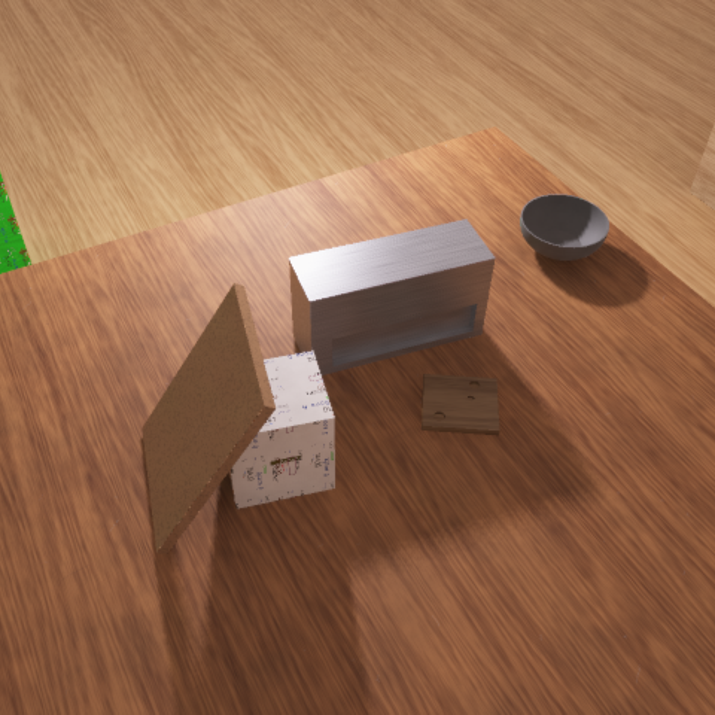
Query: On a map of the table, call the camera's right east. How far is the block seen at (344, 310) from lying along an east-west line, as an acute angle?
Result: 20 deg.
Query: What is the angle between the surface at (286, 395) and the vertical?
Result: 90 deg.
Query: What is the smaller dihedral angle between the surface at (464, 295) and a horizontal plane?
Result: 90 deg.
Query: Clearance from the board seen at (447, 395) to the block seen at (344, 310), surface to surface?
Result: 4.2 cm.
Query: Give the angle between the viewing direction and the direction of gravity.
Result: 44 deg.
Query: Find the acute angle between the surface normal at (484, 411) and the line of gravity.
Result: 0 deg.
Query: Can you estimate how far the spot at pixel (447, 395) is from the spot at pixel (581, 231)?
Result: 36.2 cm.
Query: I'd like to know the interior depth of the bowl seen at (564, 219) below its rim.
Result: 4.1 cm.
